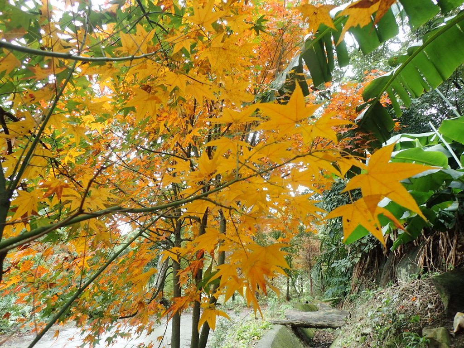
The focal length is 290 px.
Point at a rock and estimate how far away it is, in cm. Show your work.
Position in the image: (408, 266)
Opposite edges: (402, 280), (416, 247)
Span in pixels = √((416 - 402)² + (280 - 247)²) = 36 px
True span ≈ 52.4 cm
Depth = focal length × true span / span in pixels = 290 × 52.4 / 36 = 422.1 cm
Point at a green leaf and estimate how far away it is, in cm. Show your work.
Position in the image: (421, 157)
Opposite edges: (393, 154), (447, 159)
Span in pixels = √((447 - 393)² + (159 - 154)²) = 54 px
True span ≈ 56.4 cm
Depth = focal length × true span / span in pixels = 290 × 56.4 / 54 = 302.9 cm
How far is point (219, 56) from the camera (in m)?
1.667
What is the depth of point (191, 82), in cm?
159.2
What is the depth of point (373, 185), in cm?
114.3
